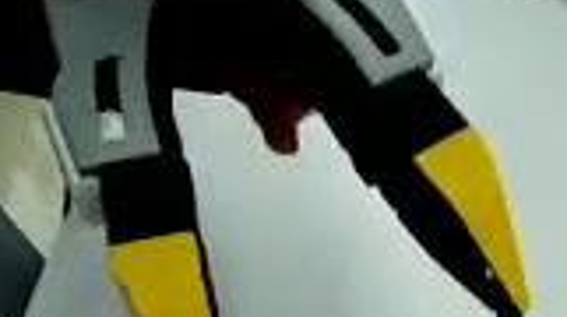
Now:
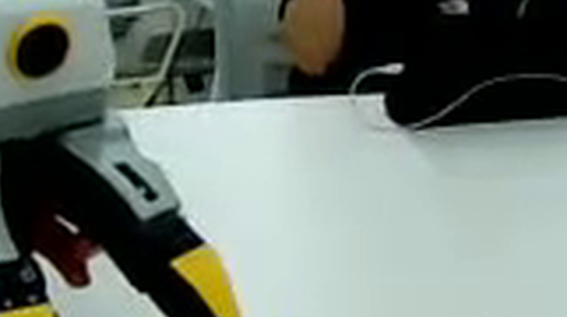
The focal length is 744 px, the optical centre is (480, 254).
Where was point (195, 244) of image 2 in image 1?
moved
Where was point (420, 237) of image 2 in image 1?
out of view
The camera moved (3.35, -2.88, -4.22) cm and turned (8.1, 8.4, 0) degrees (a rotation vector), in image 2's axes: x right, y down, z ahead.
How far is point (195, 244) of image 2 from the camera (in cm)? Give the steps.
In image 1: it moved, so can't triangulate
Estimated depth ~ 26.4 cm
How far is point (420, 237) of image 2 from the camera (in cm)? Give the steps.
In image 1: out of view, so can't triangulate
Estimated depth ~ 52.3 cm
